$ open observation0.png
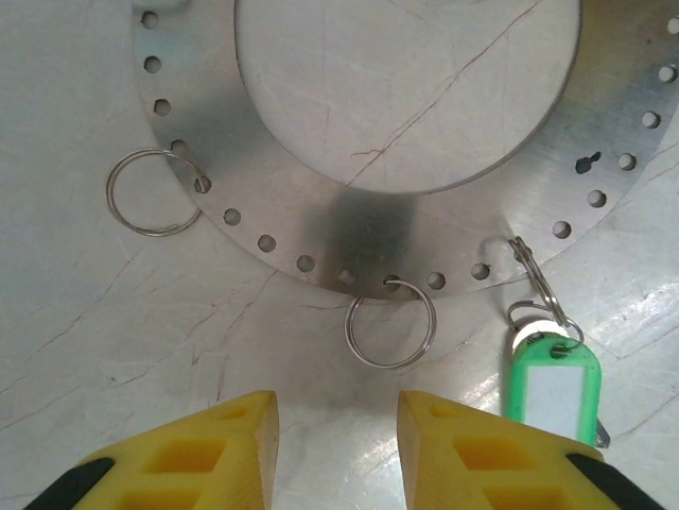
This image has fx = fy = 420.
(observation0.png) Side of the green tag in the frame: right.
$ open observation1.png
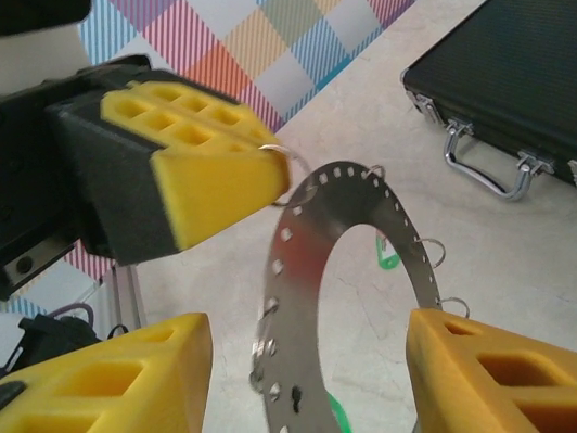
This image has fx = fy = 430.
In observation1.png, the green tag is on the right.
